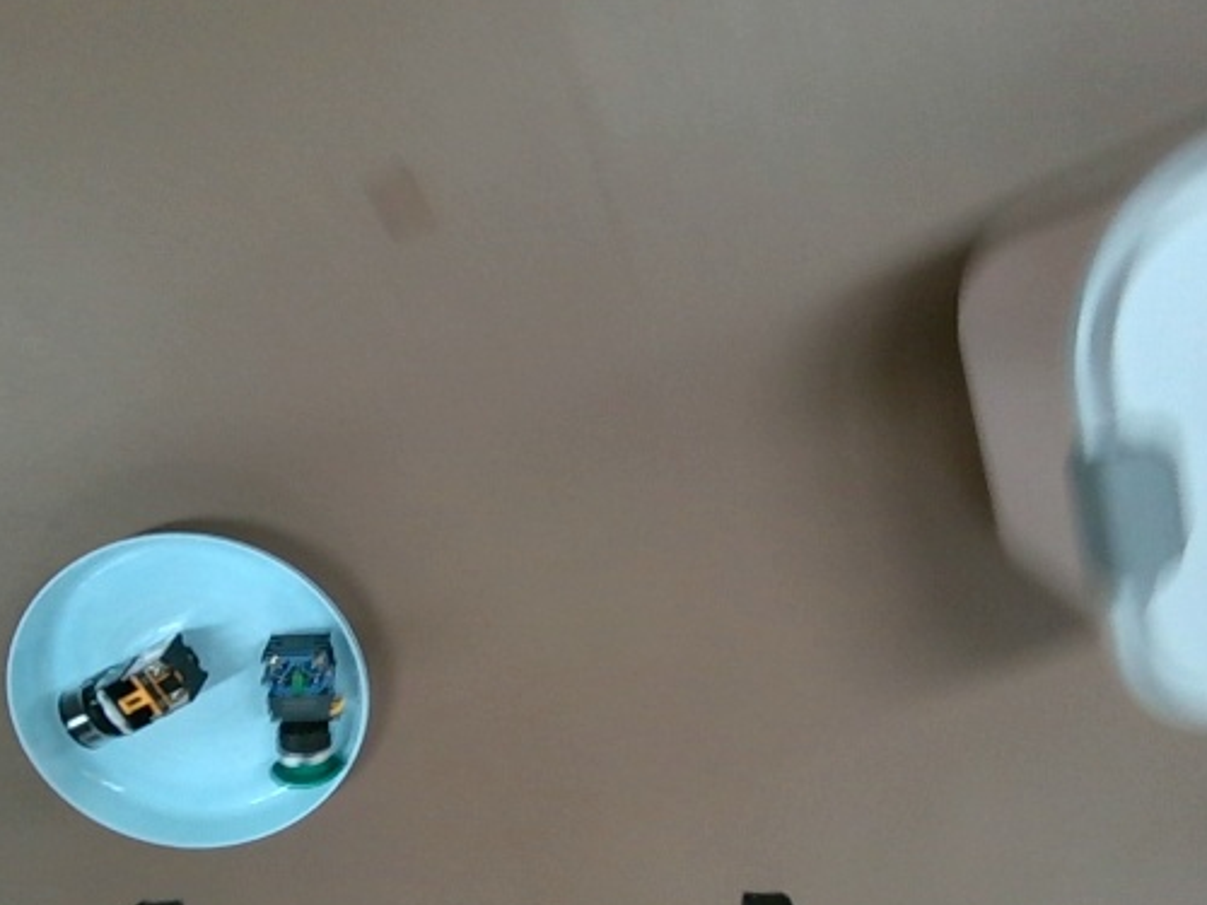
Looking at the blue plate, how wide is it (centimeters)? Digits only.
Answer:
18.9
Where along the depth axis is the blue plate, counting from the camera (centimeters)? Digits only.
Answer:
53.2
